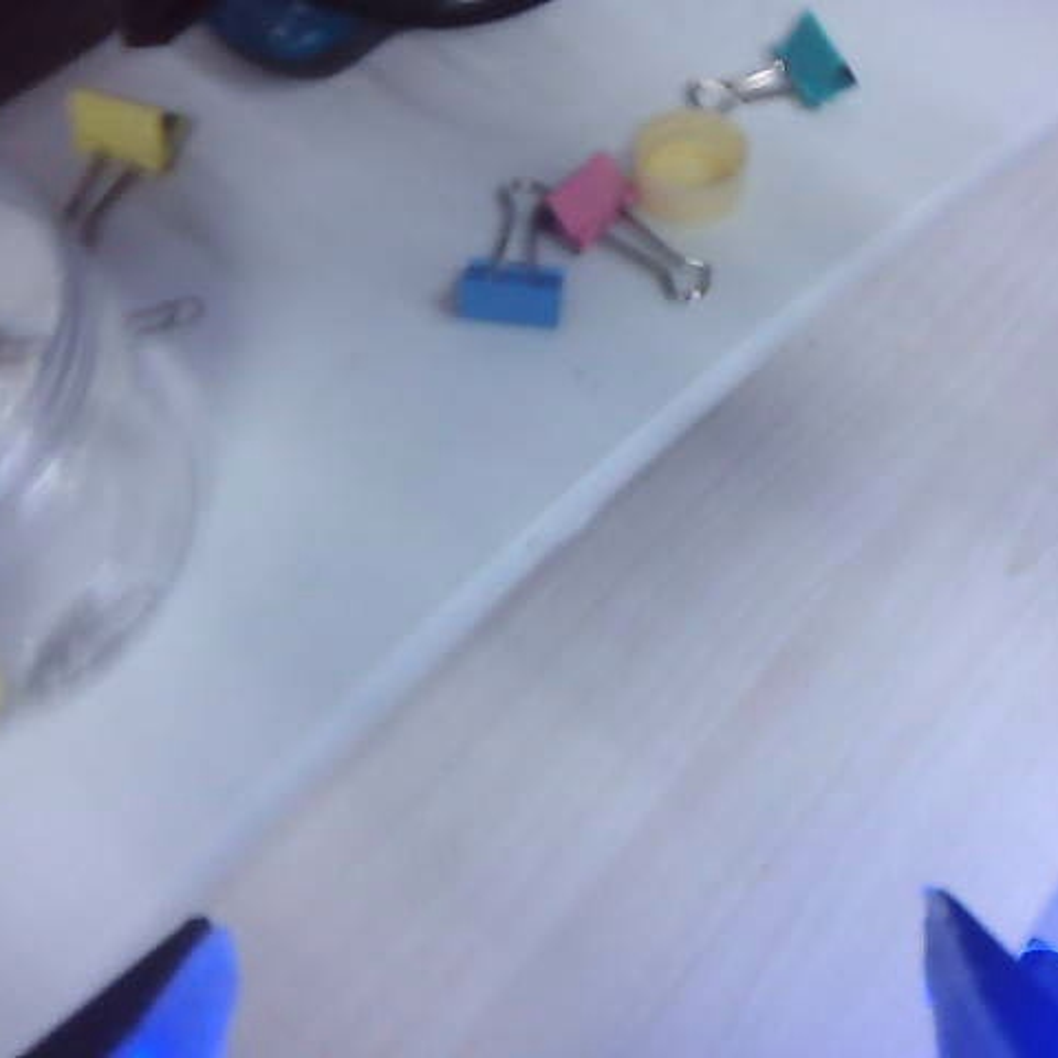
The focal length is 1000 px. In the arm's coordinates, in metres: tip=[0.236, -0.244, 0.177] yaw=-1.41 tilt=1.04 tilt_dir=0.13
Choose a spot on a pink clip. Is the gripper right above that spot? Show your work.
Pink clip: pixel (594, 199)
Spot straight below the gripper: (582, 1052)
Offset right in the image ≈ -0.010 m
Offset up in the image ≈ 0.201 m
Image right, in the arm's axes = (cos(yaw), sin(yaw)) = (cos(-1.41), sin(-1.41)) = (0.160, -0.987)
Image up, in the arm's axes = (-sin(yaw), cos(yaw)) = (0.987, 0.160)
Move = offset right * image right + offset up * image up = -0.010 * (0.160, -0.987) + 0.201 * (0.987, 0.160) = (0.197, 0.042) m
New position = tip + move = (0.236, -0.244) + (0.197, 0.042) = (0.433, -0.202) m
Length of the move = sqrt(0.197^2 + 0.042^2) = 0.201 m
Lined up (within 0.02 m)? 0.201 >= 0.02, so no
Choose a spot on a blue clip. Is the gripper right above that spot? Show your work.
Blue clip: pixel (510, 294)
Spot straight below the gripper: (582, 1052)
Offset right in the image ≈ -0.030 m
Offset up in the image ≈ 0.167 m
Image right, in the arm's axes = (cos(yaw), sin(yaw)) = (cos(-1.41), sin(-1.41)) = (0.160, -0.987)
Image up, in the arm's axes = (-sin(yaw), cos(yaw)) = (0.987, 0.160)
Move = offset right * image right + offset up * image up = -0.030 * (0.160, -0.987) + 0.167 * (0.987, 0.160) = (0.160, 0.056) m
New position = tip + move = (0.236, -0.244) + (0.160, 0.056) = (0.396, -0.188) m
Length of the move = sqrt(0.160^2 + 0.056^2) = 0.170 m
Lined up (within 0.02 m)? 0.170 >= 0.02, so no
